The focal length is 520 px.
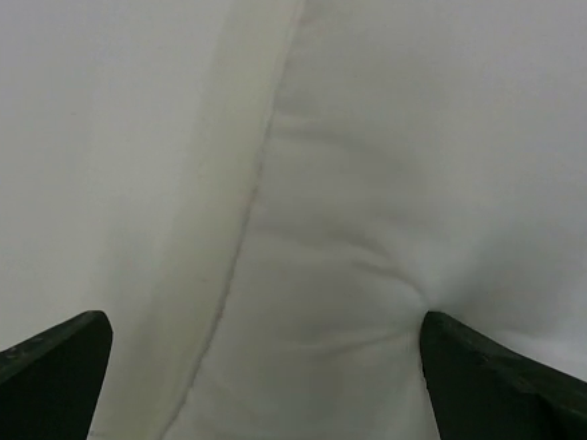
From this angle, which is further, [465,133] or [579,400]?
[465,133]

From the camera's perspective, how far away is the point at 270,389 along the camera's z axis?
0.516 ft

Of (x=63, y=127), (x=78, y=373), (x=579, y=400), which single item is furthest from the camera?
(x=63, y=127)

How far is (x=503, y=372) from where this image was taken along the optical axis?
0.311ft

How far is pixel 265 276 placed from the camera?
0.521 feet

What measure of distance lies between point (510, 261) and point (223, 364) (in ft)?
0.299

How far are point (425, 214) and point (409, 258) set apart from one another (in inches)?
0.51

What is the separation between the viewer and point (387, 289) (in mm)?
148

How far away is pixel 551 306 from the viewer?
14.6cm

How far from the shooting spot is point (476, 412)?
10.6cm

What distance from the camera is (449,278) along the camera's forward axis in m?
0.146

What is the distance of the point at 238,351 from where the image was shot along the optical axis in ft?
0.532

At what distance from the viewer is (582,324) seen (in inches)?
5.76

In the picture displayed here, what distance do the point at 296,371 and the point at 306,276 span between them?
29mm

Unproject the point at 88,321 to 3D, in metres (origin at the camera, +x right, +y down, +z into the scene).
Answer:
(-0.054, 0.027, 0.135)

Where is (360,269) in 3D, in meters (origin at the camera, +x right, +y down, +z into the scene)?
(0.019, 0.014, 0.149)

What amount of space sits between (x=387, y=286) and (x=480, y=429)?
5.2 cm

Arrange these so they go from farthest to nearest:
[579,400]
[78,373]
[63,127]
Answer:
[63,127] > [78,373] > [579,400]

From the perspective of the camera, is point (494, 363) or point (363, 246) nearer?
point (494, 363)

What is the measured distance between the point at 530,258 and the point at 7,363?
5.13 inches

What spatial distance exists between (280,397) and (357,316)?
3.5 centimetres

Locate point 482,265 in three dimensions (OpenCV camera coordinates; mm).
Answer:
(52, 13, 145)

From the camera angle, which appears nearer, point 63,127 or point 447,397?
point 447,397
